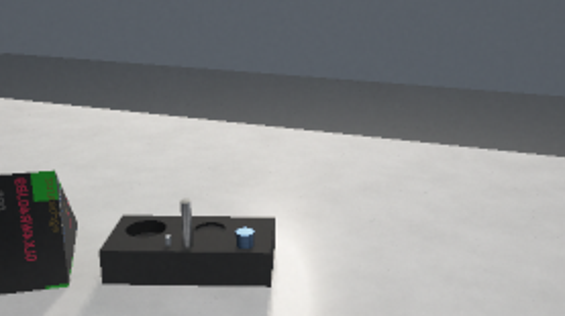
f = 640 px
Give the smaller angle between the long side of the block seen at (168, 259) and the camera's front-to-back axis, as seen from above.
88°.
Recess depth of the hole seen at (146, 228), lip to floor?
1.3 cm.
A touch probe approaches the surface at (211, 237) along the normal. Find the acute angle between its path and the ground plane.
86°.
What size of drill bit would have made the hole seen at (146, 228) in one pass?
3.7 cm.
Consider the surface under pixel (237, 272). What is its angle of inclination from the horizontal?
90°.
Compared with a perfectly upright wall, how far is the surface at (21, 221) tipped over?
0°.
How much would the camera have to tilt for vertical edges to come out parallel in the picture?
19°.
